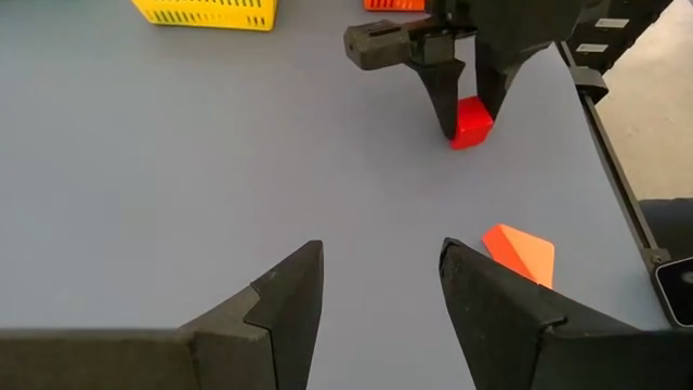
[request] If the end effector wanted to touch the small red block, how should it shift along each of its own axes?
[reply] 3.5 inches right, 0.7 inches up and 7.4 inches forward to get there.
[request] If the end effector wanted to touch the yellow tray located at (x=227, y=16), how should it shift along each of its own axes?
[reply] 5.1 inches left, 4.2 inches up and 11.2 inches forward to get there.
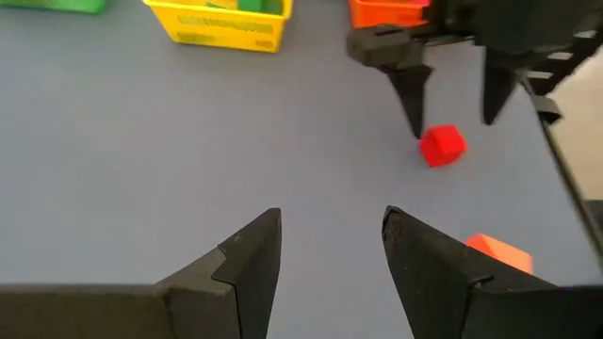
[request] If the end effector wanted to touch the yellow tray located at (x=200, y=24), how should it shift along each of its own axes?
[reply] 4.9 inches left, 3.7 inches up and 10.7 inches forward to get there.
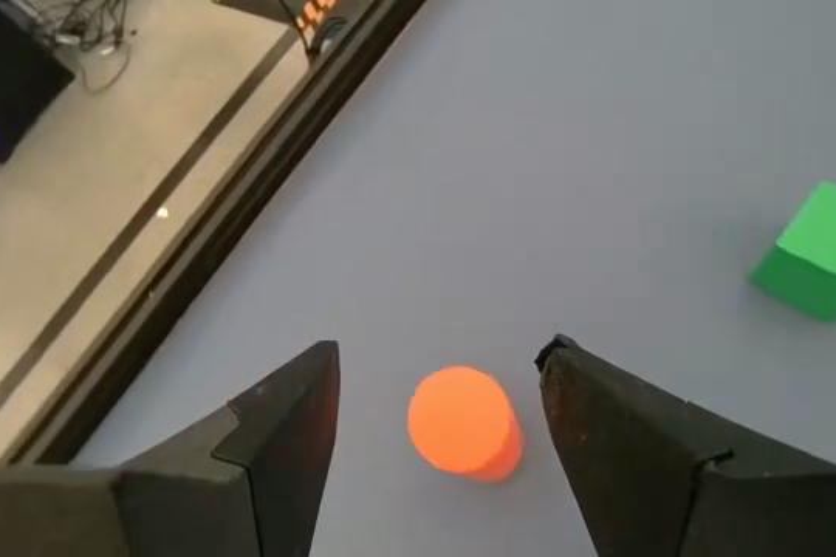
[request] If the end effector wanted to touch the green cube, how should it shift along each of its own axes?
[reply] 4.9 inches right, 0.2 inches up and 2.1 inches forward to get there.
